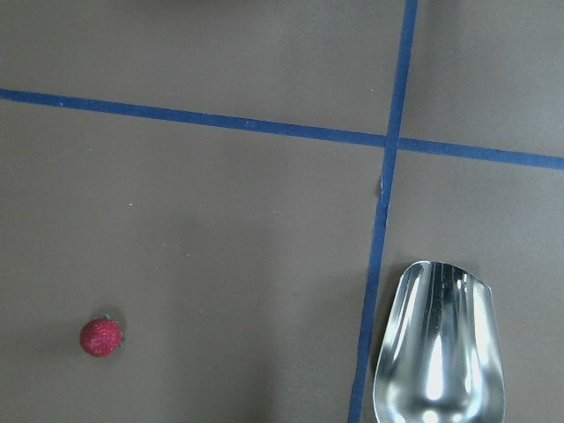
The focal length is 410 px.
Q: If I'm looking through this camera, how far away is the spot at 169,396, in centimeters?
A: 34.9 cm.
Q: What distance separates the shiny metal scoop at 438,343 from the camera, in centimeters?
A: 32.4 cm.
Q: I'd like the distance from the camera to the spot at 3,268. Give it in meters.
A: 0.355 m.
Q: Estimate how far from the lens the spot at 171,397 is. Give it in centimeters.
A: 34.9 cm.
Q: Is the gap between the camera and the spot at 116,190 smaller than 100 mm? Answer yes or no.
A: No.
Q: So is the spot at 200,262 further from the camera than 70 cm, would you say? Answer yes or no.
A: No.
